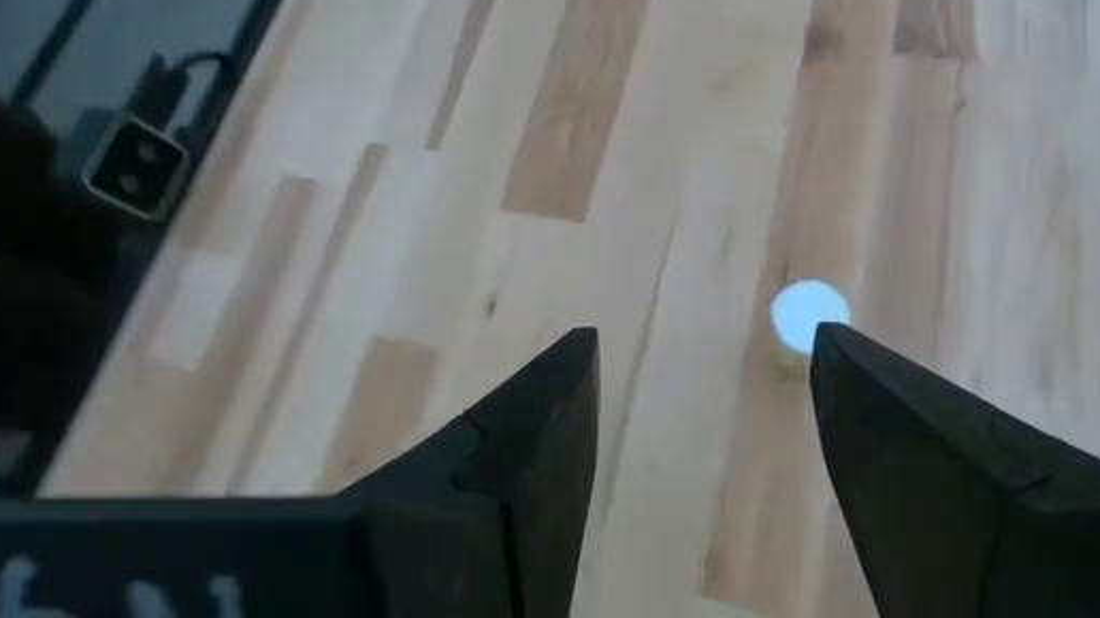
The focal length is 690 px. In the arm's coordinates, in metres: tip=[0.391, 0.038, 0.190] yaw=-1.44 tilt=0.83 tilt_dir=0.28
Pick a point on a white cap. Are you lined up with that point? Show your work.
White cap: at (796, 310)
Where the gripper would land if lowered straight down: (740, 490)
Gap right in the picture ≈ 0.024 m
Gap up in the picture ≈ 0.052 m
Picture right, in the arm's axes = (cos(yaw), sin(yaw)) = (cos(-1.44), sin(-1.44)) = (0.130, -0.991)
Picture up, in the arm's axes = (-sin(yaw), cos(yaw)) = (0.991, 0.130)
Move = gap right × picture right + gap up × picture up = 0.024 × (0.130, -0.991) + 0.052 × (0.991, 0.130) = (0.055, -0.017) m
Goal = tip + move = (0.391, 0.038) + (0.055, -0.017) = (0.446, 0.021) m
Distance to move = √(0.055² + (-0.017)²) = 0.058 m
Lined up (within 0.02 m)? 0.058 ≥ 0.02, so no
